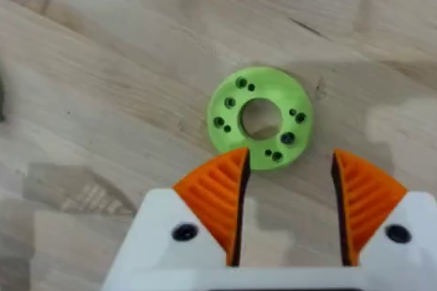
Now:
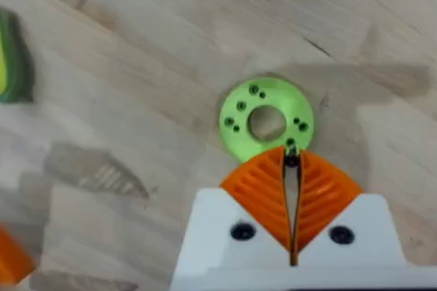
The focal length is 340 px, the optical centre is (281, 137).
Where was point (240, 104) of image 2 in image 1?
[228, 101]
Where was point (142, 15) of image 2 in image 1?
[111, 13]
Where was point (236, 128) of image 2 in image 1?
[227, 128]
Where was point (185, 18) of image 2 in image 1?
[158, 11]
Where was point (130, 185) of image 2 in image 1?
[118, 203]
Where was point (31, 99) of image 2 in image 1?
[2, 118]
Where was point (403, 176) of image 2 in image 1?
[418, 163]
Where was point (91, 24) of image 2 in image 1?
[58, 30]
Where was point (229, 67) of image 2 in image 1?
[211, 61]
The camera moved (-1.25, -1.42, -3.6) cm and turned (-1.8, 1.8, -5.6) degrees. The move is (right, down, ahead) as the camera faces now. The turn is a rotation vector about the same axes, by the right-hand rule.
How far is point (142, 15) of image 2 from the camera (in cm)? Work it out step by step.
Same point in image 1: (111, 13)
Lens distortion: small
Corrected for the turn = (111, 13) rotated by (1.8, -1.8, 5.6) degrees = (109, -18)
Parallax in x = 109 - 142 = -33 px
Pixels from centre = 109 - 281 = -172 px
Depth = (focal length · move right - pixels from centre · move ahead) / parallax = (340 · (-1.25) - (-172) · (-3.6)) / (-33) = (-425 - 619.2) / (-33) = -1044.2 / (-33) = 31.6 cm
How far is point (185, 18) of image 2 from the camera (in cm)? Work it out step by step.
Same point in image 1: (158, 11)
Lens distortion: small
Corrected for the turn = (158, 11) rotated by (1.8, -1.8, 5.6) degrees = (158, -15)
Parallax in y = -15 - 18 = -33 px
Pixels from centre = -15 - 137 = -152 px
Depth = (focal length · move down - pixels from centre · move ahead) / parallax = (340 · (-1.42) - (-152) · (-3.6)) / (-33) = (-482.8 - 547.2) / (-33) = -1030 / (-33) = 31.2 cm
